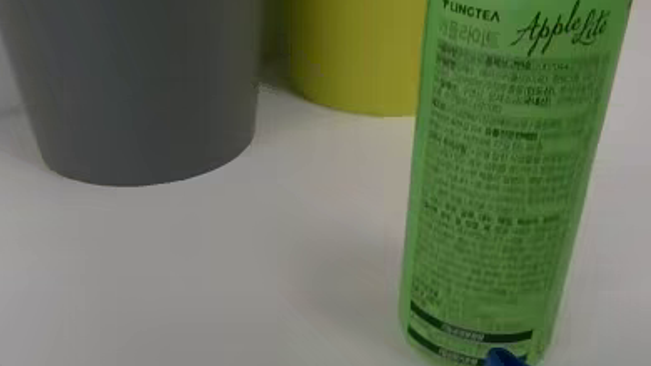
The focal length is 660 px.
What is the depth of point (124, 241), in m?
0.365
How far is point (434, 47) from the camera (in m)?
0.216
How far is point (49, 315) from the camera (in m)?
0.312
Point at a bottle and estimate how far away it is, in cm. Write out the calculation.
Pixel: (516, 117)
Edge pixels: (420, 52), (609, 96)
Size in pixels = √((609 - 420)² + (96 - 52)²) = 194 px
Actual size ≈ 6.1 cm
Distance = focal length · actual size / size in pixels = 660 · 6.1 / 194 = 20.8 cm
